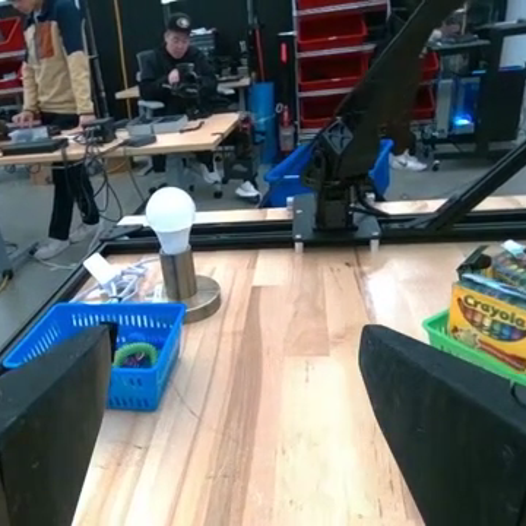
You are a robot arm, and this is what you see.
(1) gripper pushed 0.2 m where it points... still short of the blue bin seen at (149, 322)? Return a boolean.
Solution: True
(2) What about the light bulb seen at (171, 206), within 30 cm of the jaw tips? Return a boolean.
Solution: False
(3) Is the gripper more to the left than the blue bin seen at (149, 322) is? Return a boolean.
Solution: False
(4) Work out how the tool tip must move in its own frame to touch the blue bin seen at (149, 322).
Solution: Left 0.061 m, down 0.171 m, forward 0.356 m
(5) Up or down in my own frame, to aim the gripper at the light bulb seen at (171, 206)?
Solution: Down
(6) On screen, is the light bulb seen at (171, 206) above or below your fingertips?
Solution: Above
